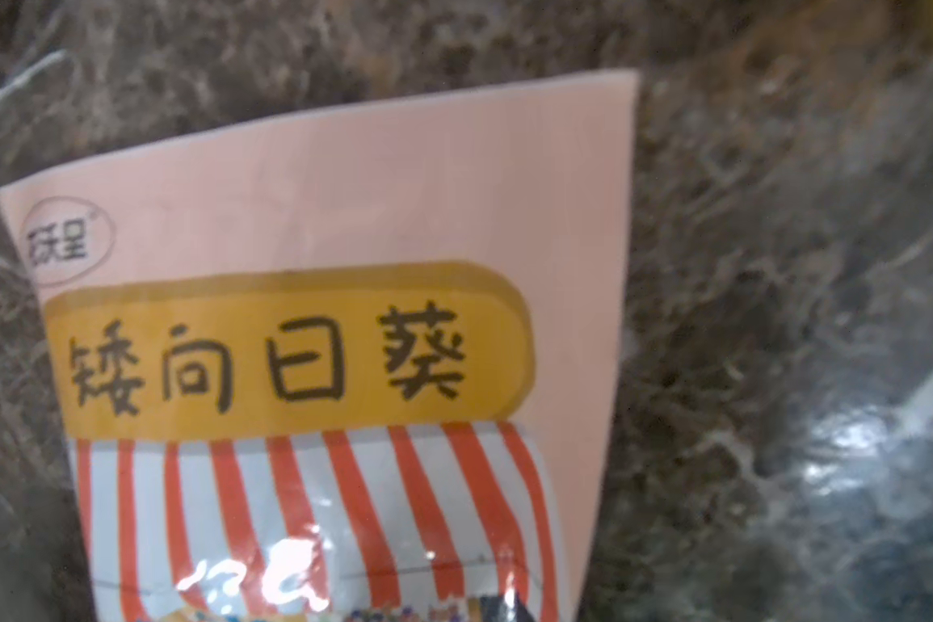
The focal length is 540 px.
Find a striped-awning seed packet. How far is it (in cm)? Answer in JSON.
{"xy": [328, 291], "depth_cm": 7.8}
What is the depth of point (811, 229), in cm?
6.3
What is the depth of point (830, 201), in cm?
6.2
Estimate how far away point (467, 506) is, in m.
0.078
